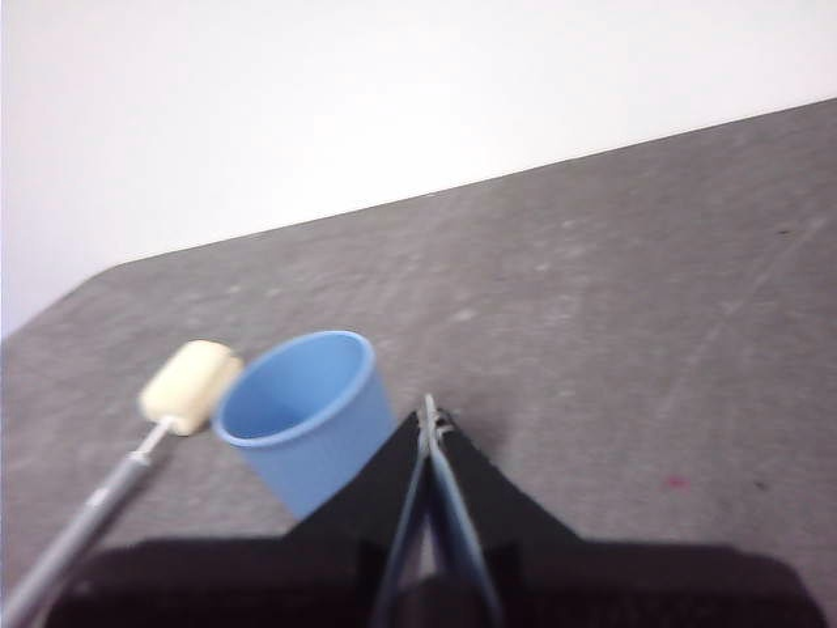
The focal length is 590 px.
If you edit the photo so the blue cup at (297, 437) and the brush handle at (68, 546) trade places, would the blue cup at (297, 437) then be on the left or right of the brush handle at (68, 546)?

Left

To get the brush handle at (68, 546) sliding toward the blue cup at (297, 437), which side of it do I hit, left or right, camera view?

Left

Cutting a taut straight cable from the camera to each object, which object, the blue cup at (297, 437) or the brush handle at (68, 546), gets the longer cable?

The brush handle

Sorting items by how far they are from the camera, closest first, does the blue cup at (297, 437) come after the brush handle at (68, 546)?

No

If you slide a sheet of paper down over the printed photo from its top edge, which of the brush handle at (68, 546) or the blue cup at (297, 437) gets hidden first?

The blue cup

